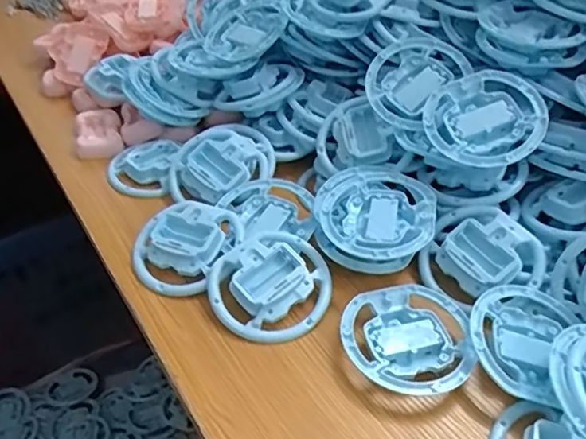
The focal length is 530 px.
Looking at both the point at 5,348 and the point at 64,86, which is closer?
the point at 64,86

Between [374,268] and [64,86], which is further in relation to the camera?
[64,86]

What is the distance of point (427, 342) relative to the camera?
1.392ft

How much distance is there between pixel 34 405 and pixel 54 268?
27.8 centimetres

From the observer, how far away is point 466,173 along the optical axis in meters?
0.512

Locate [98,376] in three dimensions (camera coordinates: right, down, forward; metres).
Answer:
(-0.413, 0.334, 1.129)

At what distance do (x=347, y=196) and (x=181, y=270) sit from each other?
168 mm

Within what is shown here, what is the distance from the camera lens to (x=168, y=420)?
1060 mm

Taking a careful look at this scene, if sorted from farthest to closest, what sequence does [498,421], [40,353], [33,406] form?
[40,353]
[33,406]
[498,421]

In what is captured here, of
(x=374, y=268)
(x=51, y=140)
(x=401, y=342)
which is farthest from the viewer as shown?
(x=51, y=140)

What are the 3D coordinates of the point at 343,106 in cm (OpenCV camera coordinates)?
(5.4, -12.2, 57.2)

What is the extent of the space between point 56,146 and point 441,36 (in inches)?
18.73

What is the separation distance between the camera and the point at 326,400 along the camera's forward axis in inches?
15.67

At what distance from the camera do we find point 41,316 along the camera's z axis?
3.731 ft

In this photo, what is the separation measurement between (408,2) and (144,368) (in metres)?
0.922

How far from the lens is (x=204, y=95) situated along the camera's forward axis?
2.117 feet

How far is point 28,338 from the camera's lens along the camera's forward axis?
1.150 meters

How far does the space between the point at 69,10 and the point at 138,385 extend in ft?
2.416

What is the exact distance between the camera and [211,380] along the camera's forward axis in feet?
1.350

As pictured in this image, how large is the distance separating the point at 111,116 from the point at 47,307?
0.641 m

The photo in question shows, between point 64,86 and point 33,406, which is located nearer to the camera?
point 64,86

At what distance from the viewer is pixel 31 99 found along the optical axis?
0.737 metres

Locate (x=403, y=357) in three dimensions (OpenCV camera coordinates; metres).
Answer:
(0.087, 0.109, 0.420)
